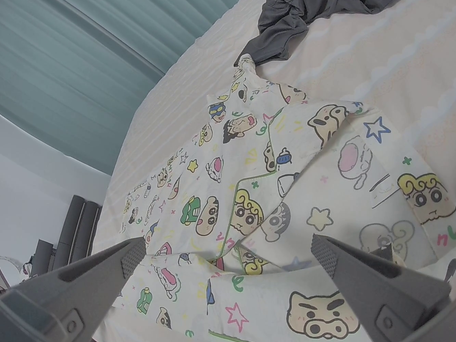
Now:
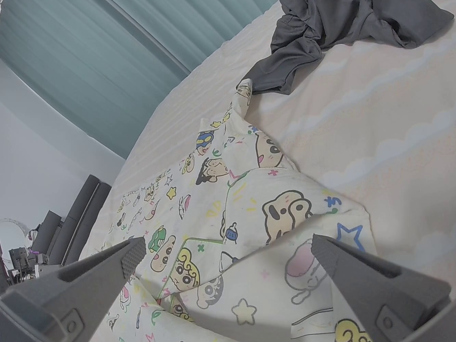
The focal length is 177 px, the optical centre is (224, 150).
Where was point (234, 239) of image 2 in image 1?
[288, 161]
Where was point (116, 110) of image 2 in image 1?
[92, 123]
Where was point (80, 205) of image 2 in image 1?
[70, 228]
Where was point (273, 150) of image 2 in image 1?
[296, 90]
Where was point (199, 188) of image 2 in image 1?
[229, 144]
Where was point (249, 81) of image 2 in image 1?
[248, 55]
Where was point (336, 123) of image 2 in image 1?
[336, 67]
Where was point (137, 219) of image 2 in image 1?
[154, 206]
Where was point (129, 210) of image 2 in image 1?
[141, 203]
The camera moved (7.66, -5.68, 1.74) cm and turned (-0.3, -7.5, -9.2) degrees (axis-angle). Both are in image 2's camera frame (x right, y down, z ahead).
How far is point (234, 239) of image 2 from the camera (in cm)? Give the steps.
In image 1: (288, 161)
Lens distortion: too large to triangulate
Estimated depth ≈ 14.6 cm
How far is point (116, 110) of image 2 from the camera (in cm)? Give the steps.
In image 1: (92, 123)
Lens distortion: too large to triangulate
Estimated depth ≈ 179.5 cm
